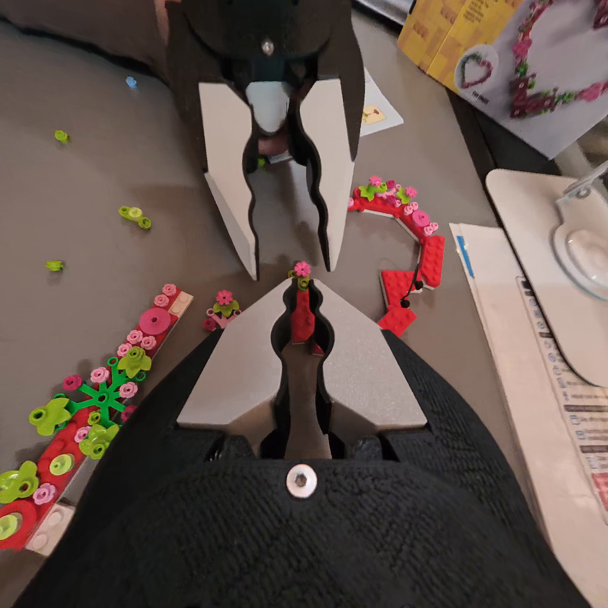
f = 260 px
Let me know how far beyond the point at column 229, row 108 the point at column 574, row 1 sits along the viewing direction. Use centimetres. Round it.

10 cm, approximately.

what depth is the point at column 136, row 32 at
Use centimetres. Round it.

The camera is 19 cm from the point at column 136, row 32.

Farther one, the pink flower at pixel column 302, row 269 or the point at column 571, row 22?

It would be the point at column 571, row 22.

